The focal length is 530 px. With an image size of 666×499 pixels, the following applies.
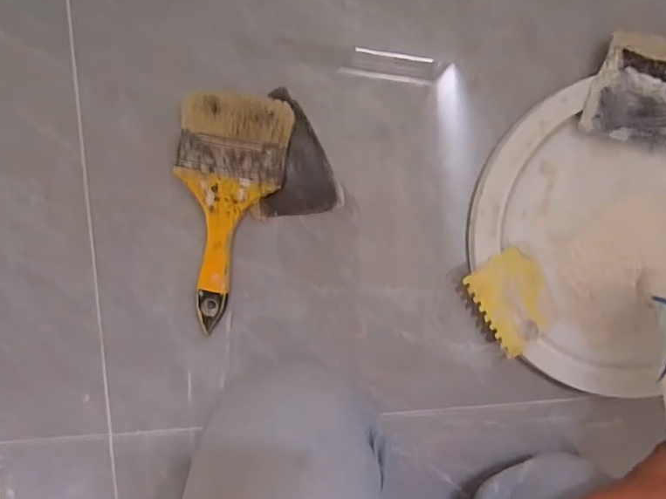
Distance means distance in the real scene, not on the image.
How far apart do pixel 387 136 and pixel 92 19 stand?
28.9 cm

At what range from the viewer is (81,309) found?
1.645 feet

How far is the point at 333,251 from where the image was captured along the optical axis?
511mm

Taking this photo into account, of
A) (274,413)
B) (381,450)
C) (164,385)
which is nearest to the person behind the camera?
(274,413)

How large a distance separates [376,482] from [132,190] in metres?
0.336

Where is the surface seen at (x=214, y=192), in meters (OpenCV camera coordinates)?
(-0.107, -0.051, 0.478)

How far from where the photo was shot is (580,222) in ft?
1.688

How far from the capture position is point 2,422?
51.5cm

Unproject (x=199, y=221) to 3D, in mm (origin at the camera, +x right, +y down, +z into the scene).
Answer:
(-125, -26, 496)

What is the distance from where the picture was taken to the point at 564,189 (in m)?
0.513

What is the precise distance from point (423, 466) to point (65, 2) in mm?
546

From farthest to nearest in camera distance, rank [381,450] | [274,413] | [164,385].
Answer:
1. [164,385]
2. [381,450]
3. [274,413]

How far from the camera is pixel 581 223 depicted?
20.27 inches

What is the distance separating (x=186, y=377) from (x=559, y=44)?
476mm

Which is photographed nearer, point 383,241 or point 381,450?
point 381,450

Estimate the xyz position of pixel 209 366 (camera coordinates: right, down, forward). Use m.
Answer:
(-0.117, 0.111, 0.502)

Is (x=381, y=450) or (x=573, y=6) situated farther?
(x=573, y=6)

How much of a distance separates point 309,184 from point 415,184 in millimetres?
102

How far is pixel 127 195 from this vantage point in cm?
49.6

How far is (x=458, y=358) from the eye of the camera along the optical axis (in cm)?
52.3

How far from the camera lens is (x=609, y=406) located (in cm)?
54.1

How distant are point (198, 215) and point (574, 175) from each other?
0.359 meters
